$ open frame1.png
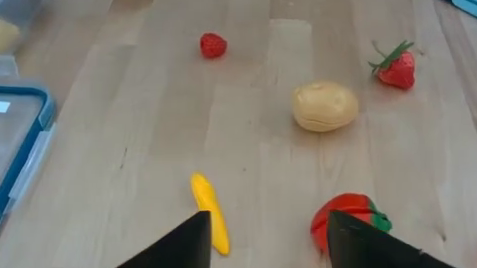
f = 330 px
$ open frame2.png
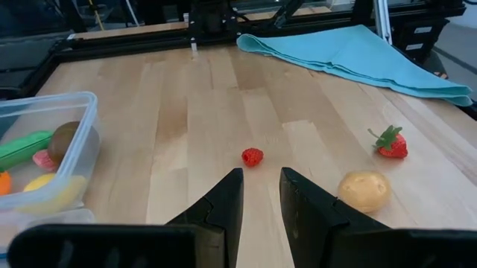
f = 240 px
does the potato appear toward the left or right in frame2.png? right
